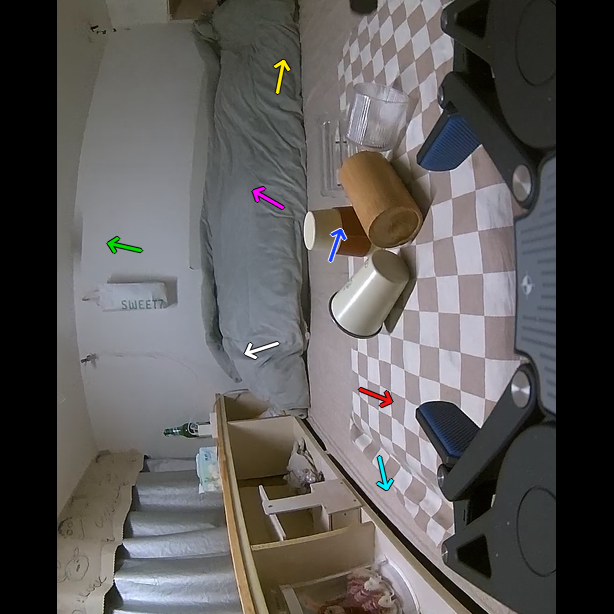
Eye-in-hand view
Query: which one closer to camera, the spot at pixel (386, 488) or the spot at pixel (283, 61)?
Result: The spot at pixel (386, 488).
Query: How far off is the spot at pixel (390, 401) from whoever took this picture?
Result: 0.479 m.
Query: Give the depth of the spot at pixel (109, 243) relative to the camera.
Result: 1.355 m.
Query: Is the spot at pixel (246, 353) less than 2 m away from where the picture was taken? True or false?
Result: True.
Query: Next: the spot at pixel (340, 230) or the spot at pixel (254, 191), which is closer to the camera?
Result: The spot at pixel (340, 230).
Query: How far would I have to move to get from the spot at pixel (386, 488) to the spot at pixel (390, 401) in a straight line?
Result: 0.216 m.
